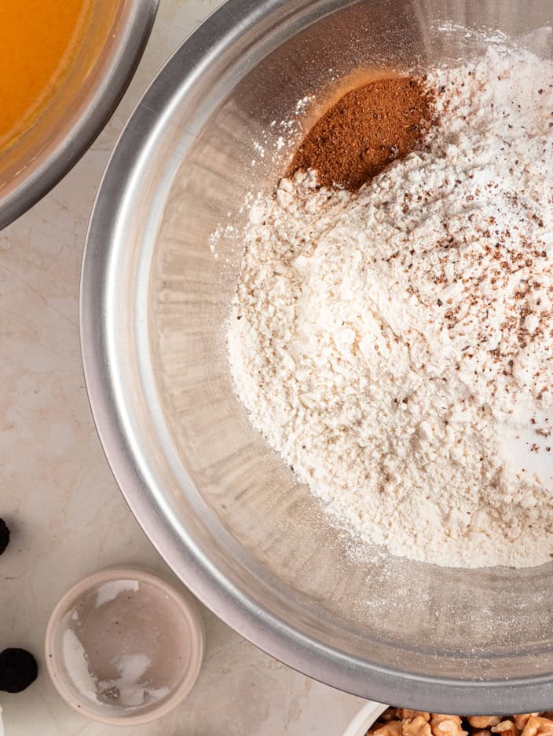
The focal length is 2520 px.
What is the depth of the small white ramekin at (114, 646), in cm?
99.4
